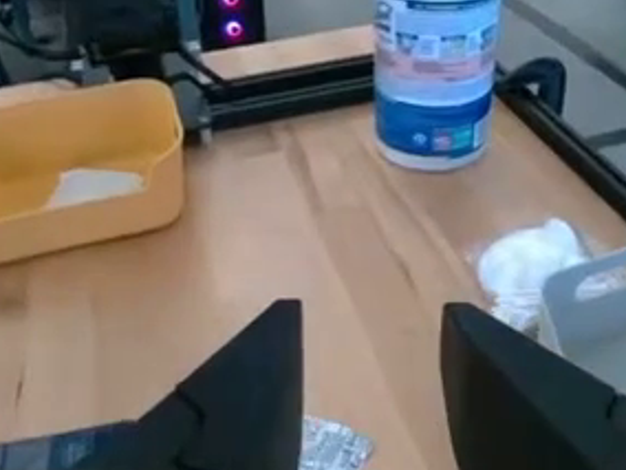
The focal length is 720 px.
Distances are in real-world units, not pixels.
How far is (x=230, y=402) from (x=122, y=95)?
62.4 cm

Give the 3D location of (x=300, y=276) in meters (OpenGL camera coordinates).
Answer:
(-0.009, -0.032, -0.557)

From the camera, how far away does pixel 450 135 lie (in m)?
0.629

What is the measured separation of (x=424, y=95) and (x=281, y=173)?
15.1 cm

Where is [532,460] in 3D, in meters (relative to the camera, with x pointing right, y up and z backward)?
(0.023, -0.023, -0.074)

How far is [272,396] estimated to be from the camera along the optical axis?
0.243ft

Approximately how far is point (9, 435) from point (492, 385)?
1.454ft

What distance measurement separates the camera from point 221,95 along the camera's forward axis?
2.452 feet

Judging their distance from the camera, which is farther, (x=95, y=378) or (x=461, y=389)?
(x=95, y=378)

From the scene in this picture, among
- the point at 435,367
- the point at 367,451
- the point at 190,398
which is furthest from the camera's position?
the point at 435,367

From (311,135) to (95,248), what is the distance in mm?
242

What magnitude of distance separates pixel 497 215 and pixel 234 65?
1.260ft

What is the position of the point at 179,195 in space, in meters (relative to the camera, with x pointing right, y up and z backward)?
(-0.112, 0.034, -0.605)

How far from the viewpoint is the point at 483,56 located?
59.2cm

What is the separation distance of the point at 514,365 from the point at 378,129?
1.989 feet

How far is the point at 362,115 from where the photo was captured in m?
0.741

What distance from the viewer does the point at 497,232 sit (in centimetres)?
58.4

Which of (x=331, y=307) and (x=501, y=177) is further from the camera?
(x=501, y=177)

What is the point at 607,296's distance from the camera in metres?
0.457

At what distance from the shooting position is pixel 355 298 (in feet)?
1.752

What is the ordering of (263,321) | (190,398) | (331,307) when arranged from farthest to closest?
(331,307), (263,321), (190,398)

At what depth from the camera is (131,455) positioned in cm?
6.2
